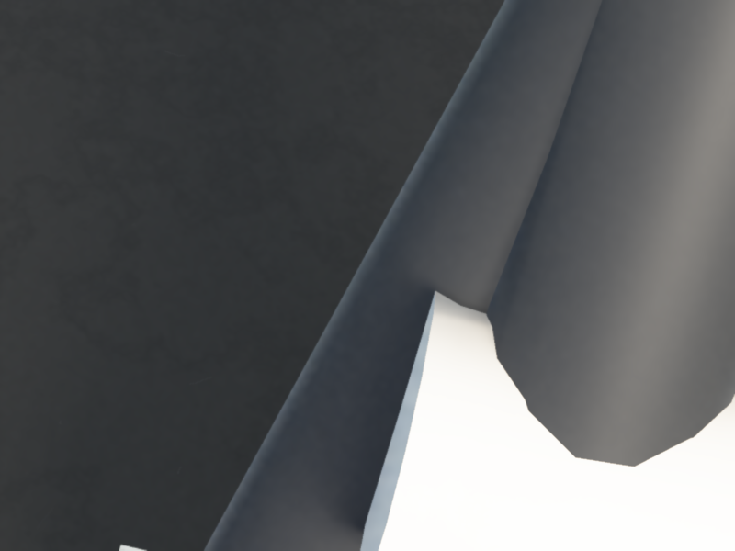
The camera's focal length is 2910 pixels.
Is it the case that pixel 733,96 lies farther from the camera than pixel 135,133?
no
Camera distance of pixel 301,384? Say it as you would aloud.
fifty-eight centimetres
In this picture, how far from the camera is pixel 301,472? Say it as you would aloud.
fifty-eight centimetres
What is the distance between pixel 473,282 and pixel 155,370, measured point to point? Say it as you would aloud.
twenty-two centimetres
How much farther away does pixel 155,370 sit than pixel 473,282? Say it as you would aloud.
twenty-one centimetres
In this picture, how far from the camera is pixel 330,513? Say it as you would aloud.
fifty-seven centimetres
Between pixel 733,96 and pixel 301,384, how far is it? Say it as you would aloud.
thirteen centimetres
